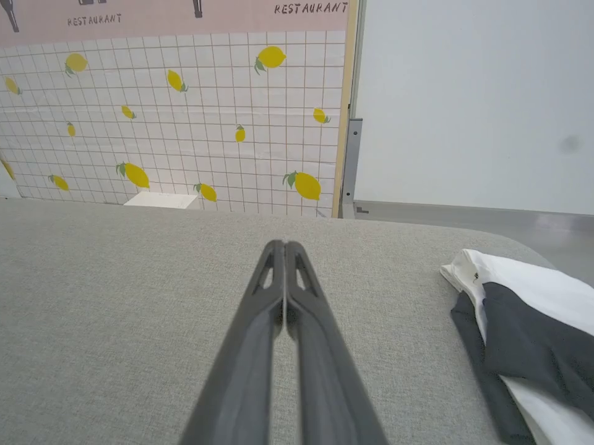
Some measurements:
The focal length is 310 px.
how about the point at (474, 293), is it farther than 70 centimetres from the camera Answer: Nope.
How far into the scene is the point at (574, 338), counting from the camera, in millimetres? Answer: 235 millimetres.
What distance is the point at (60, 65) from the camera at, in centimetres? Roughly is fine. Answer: 81 centimetres.
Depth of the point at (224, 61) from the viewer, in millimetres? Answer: 757 millimetres.
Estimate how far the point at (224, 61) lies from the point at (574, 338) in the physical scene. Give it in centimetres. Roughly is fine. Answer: 82 centimetres.
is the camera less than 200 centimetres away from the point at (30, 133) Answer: Yep.
